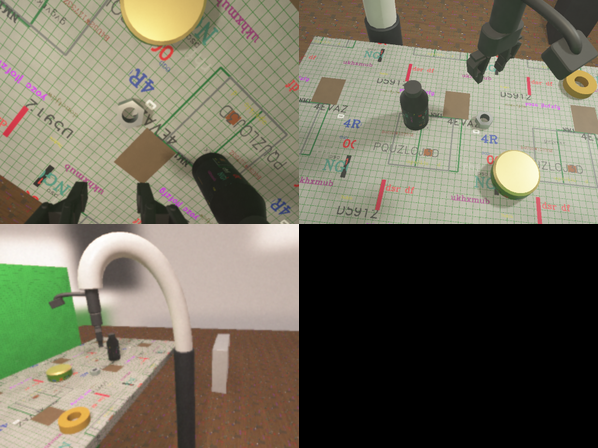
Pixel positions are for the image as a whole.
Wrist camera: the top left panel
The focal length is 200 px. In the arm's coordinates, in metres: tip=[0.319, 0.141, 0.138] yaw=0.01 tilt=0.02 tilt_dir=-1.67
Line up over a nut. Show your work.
Nut: pixel (130, 121)
Going straight down, the gripper lands at: (118, 136)
Offset right in the image: about 0.015 m
Offset up in the image: about 0.025 m
Image right, in the arm's axes = (cos(yaw), sin(yaw)) = (cos(0.01), sin(0.01)) = (1.000, 0.010)
Image up, in the arm's axes = (-sin(yaw), cos(yaw)) = (-0.010, 1.000)
Move = offset right * image right + offset up * image up = 0.015 * (1.000, 0.010) + 0.025 * (-0.010, 1.000) = (0.015, 0.025) m
New position = tip + move = (0.319, 0.141) + (0.015, 0.025) = (0.334, 0.166) m
Length of the move = sqrt(0.015^2 + 0.025^2) = 0.029 m
Lined up before moving (within 0.02 m)? 0.029 >= 0.02, so no
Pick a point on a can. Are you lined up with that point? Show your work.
Can: pixel (162, 7)
Going straight down, the gripper lands at: (118, 136)
Offset right in the image: about 0.044 m
Offset up in the image: about 0.150 m
Image right, in the arm's axes = (cos(yaw), sin(yaw)) = (cos(0.01), sin(0.01)) = (1.000, 0.010)
Image up, in the arm's axes = (-sin(yaw), cos(yaw)) = (-0.010, 1.000)
Move = offset right * image right + offset up * image up = 0.044 * (1.000, 0.010) + 0.150 * (-0.010, 1.000) = (0.042, 0.150) m
New position = tip + move = (0.319, 0.141) + (0.042, 0.150) = (0.361, 0.291) m
Length of the move = sqrt(0.042^2 + 0.150^2) = 0.156 m
Lined up (within 0.02 m)? 0.156 >= 0.02, so no
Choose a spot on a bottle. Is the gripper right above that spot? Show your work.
Bottle: pixel (234, 201)
Going straight down, the gripper lands at: (118, 136)
Offset right in the image: about 0.118 m
Offset up in the image: about -0.031 m
Image right, in the arm's axes = (cos(yaw), sin(yaw)) = (cos(0.01), sin(0.01)) = (1.000, 0.010)
Image up, in the arm's axes = (-sin(yaw), cos(yaw)) = (-0.010, 1.000)
Move = offset right * image right + offset up * image up = 0.118 * (1.000, 0.010) + (-0.031) * (-0.010, 1.000) = (0.118, -0.030) m
New position = tip + move = (0.319, 0.141) + (0.118, -0.030) = (0.437, 0.111) m
Length of the move = sqrt(0.118^2 + (-0.030)^2) = 0.122 m
Lined up (within 0.02 m)? 0.122 >= 0.02, so no
